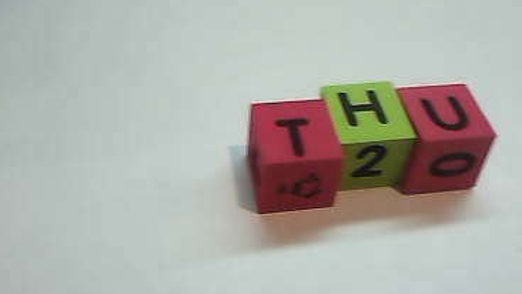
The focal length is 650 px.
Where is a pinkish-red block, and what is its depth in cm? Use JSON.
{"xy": [455, 136], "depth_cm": 40.7}
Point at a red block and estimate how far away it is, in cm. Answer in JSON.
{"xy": [294, 144], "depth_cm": 39.2}
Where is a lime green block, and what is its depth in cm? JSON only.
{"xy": [377, 133], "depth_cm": 40.5}
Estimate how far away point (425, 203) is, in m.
0.432
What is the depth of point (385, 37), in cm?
55.4
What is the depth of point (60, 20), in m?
0.534
